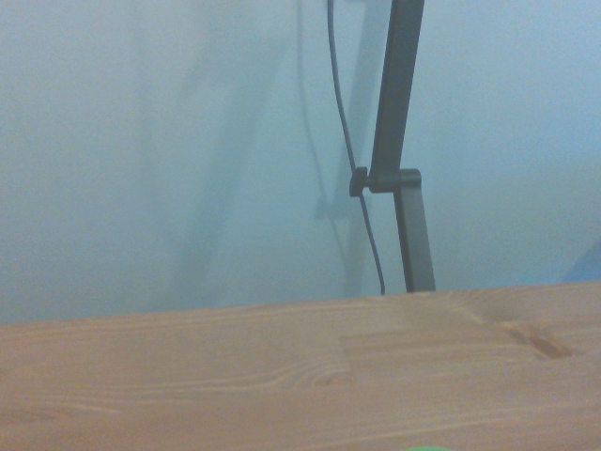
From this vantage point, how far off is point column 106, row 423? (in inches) 14.5 inches.
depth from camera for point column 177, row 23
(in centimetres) 64.7 centimetres.
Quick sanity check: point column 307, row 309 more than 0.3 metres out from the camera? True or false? True.
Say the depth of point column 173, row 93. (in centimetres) 68.9 centimetres.
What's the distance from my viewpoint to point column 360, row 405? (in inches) 16.0 inches.
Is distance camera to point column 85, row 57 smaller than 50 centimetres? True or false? False.
